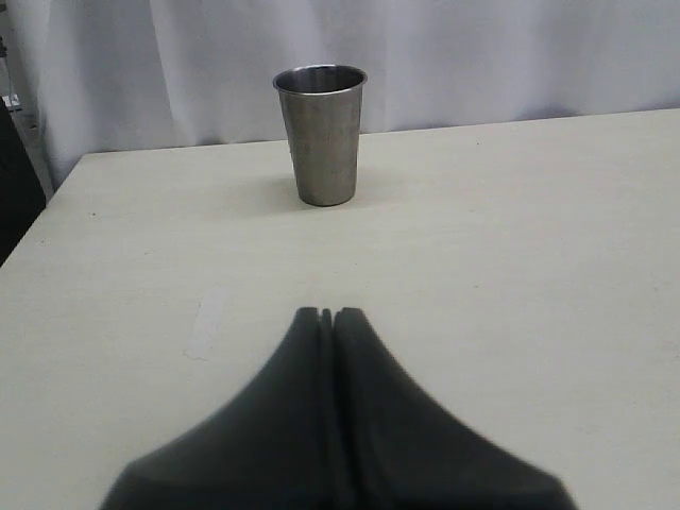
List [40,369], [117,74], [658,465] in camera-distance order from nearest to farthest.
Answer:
[658,465]
[40,369]
[117,74]

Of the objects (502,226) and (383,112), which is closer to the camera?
(502,226)

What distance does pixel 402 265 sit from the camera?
43.6 centimetres

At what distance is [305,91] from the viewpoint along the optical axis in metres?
0.527

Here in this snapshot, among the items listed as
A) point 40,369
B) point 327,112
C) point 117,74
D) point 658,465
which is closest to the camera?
point 658,465

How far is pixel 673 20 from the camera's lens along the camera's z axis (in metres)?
0.643

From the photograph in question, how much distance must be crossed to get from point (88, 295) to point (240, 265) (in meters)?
0.121

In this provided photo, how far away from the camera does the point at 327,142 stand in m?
0.482

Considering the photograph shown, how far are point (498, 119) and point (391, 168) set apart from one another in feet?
0.644

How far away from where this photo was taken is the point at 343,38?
61.1cm

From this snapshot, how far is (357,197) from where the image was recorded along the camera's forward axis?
53.9 centimetres

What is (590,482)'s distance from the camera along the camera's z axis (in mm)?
273

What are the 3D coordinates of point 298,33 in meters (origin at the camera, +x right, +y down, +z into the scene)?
(-0.046, -0.227, 0.603)

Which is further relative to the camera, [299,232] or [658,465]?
[299,232]

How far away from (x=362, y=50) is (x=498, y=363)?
416 millimetres

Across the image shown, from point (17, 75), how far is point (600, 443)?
2.207 ft

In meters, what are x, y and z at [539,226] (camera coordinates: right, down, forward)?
(0.182, -0.004, 0.476)

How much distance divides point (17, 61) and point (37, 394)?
0.434 metres

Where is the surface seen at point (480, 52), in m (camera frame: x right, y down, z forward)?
(0.173, -0.217, 0.639)

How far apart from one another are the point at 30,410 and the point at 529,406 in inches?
12.03

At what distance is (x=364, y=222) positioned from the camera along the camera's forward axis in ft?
1.629

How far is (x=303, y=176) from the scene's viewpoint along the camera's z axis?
512 millimetres

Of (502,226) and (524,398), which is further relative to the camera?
(502,226)
